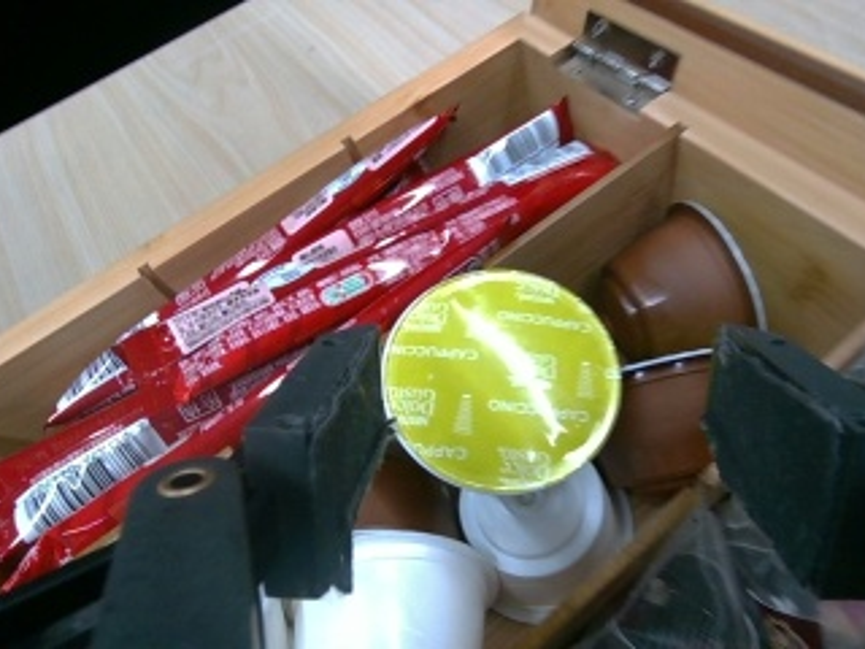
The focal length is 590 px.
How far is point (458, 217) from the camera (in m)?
0.163
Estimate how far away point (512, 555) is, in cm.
14.2
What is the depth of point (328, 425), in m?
0.062
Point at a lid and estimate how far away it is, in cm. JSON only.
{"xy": [501, 358], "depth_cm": 13.1}
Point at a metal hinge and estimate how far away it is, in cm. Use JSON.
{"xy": [628, 66], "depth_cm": 17.8}
